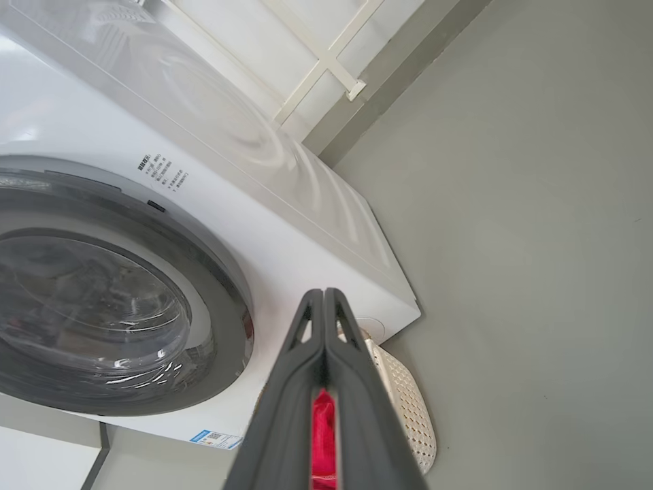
Which one is closer up, the spot at (560, 233) or the spot at (41, 37)? The nearer to the camera, of the spot at (560, 233) and the spot at (41, 37), is the spot at (41, 37).
Looking at this photo, is the spot at (124, 418) or the spot at (620, 467) farther from where the picture was taken? Out of the spot at (124, 418) and the spot at (620, 467), the one further from the camera is the spot at (124, 418).
From where the camera sits, does the spot at (388, 245) lie nearer than the spot at (405, 342)? (Y/N) N
Q: distance between the spot at (388, 245) and the spot at (417, 239)? The direct distance between the spot at (388, 245) and the spot at (417, 239) works out to 0.065m.
Using depth, how far is the spot at (124, 418) from the spot at (560, 233)? The vector from the spot at (124, 418) to the spot at (560, 233) has a length of 0.860m.
